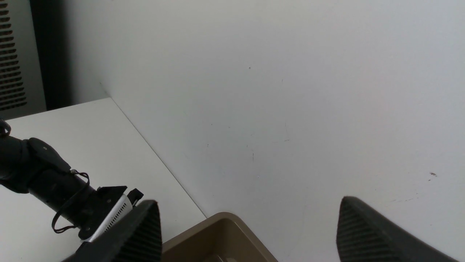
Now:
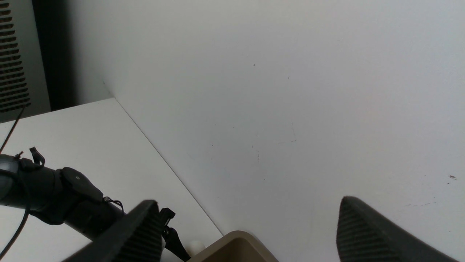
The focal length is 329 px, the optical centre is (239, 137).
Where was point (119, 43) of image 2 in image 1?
[115, 43]
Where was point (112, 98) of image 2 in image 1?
[108, 98]
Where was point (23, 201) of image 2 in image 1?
moved
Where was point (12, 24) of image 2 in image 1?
[9, 24]
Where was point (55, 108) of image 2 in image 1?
[50, 108]
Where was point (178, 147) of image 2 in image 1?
[173, 147]
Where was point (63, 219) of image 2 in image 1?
moved
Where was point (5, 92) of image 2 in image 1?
[1, 91]
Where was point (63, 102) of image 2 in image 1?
[58, 101]
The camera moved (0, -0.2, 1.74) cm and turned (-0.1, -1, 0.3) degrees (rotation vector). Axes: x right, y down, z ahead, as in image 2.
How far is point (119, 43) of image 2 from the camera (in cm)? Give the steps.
Match in image 1: (115, 43)
Lens distortion: small
With the camera's turn undone = (115, 43) rotated by (0.1, 1, -0.3) degrees = (121, 44)
Parallax in x = 121 − 119 = 2 px, too small to triangulate
Depth ≈ 77.3 cm
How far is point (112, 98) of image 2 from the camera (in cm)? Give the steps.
Match in image 1: (108, 98)
Lens distortion: small
With the camera's turn undone = (108, 98) rotated by (0.1, 1, -0.3) degrees = (114, 98)
Parallax in x = 114 − 112 = 2 px, too small to triangulate
Depth ≈ 89.2 cm
